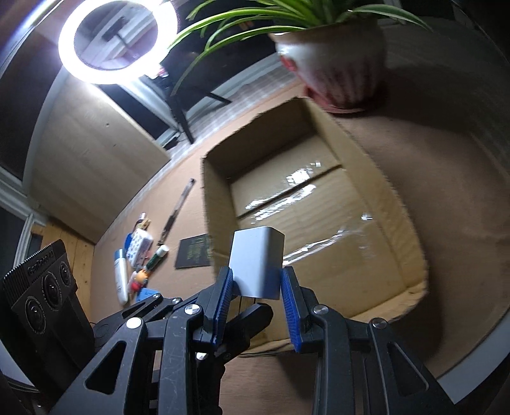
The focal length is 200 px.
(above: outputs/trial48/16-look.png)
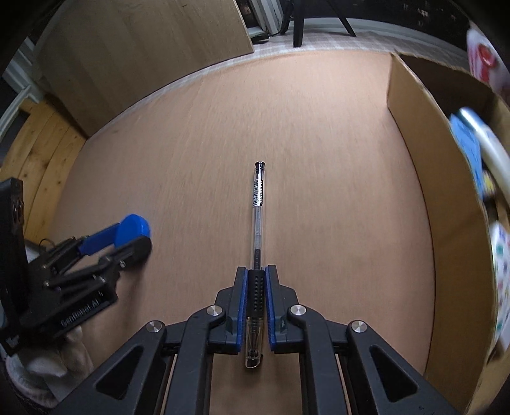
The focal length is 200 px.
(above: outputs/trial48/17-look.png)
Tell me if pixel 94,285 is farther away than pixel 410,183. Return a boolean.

false

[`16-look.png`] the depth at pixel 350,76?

17.4cm

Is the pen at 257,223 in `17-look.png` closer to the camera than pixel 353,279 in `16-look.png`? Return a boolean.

true

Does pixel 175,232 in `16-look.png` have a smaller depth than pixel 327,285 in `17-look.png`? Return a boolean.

false

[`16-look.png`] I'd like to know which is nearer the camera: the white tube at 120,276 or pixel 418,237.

pixel 418,237

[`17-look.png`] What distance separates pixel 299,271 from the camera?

12.2cm

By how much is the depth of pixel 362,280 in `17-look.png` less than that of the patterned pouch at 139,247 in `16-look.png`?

24.9cm

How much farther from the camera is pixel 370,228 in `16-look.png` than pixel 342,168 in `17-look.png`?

4.0cm

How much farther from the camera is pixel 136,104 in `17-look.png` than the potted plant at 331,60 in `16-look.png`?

18.7cm

